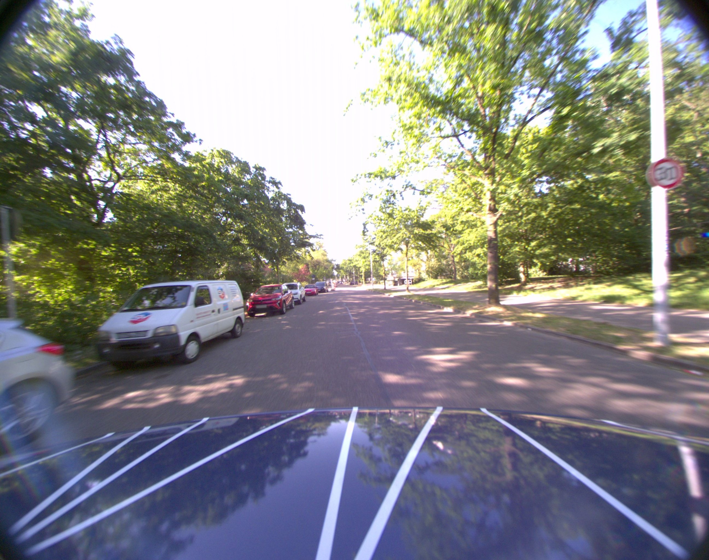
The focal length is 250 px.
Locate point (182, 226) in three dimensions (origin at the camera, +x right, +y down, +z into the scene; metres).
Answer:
(-5.64, -1.83, 8.09)

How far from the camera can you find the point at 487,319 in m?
9.20

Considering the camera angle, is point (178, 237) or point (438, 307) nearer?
point (178, 237)

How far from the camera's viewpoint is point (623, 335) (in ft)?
19.9

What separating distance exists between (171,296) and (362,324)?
20.0 feet

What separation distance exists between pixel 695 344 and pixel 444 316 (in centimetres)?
673

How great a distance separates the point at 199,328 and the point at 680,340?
10906 millimetres

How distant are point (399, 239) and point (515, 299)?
9408 mm

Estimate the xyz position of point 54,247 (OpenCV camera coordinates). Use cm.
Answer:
(-849, -99, 700)

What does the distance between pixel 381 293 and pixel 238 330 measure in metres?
22.1

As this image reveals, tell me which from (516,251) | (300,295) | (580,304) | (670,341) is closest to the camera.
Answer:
(670,341)

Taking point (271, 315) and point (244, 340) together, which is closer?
point (244, 340)

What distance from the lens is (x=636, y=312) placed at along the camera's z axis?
8873mm

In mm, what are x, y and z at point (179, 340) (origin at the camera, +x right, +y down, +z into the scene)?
(-3497, 1145, 4926)

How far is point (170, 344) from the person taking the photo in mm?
4712

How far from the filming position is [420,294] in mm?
23887

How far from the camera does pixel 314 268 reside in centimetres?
6285

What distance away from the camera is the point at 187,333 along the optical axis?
5171 mm

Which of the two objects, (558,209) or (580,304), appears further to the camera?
(558,209)

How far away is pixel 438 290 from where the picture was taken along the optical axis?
27.5m

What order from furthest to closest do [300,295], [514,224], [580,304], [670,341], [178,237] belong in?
[300,295], [514,224], [580,304], [178,237], [670,341]

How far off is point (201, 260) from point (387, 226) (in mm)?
15606

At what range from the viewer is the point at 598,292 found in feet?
41.2
